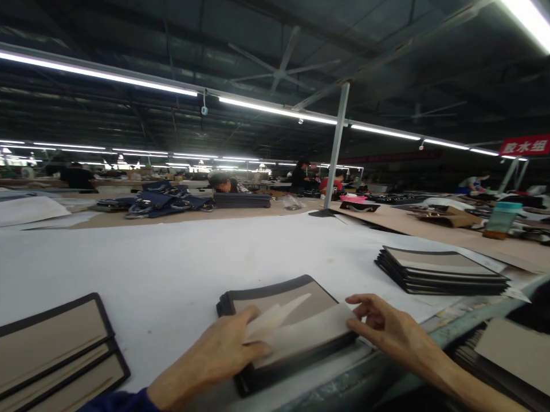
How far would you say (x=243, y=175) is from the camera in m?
6.068

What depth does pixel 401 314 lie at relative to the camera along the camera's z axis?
234 mm

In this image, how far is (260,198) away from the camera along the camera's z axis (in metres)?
1.498

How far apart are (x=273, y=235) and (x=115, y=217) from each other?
884 mm

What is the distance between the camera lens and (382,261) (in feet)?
1.759

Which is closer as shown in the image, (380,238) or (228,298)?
(228,298)

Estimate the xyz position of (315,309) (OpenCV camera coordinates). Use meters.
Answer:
(0.068, 0.235, 0.302)

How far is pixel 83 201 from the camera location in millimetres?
1110

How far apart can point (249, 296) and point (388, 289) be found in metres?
0.328

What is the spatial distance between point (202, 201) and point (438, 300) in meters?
1.304

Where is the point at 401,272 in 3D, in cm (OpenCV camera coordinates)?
(30.5, 21.5, 43.8)

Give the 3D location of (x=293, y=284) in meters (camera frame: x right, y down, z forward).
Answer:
(0.039, 0.223, 0.381)

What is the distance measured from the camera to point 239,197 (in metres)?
1.464

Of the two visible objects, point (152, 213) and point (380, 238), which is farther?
point (152, 213)

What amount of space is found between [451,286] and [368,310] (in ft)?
0.892

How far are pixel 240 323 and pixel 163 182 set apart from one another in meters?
1.408

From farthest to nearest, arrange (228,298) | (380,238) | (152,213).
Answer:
(152,213) → (380,238) → (228,298)

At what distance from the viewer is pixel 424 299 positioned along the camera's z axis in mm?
390

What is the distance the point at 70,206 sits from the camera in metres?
0.964

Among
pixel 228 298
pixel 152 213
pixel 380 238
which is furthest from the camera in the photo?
pixel 152 213

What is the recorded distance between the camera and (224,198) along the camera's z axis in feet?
4.740

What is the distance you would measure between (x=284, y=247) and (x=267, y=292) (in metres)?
0.298

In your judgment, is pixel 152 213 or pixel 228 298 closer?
pixel 228 298
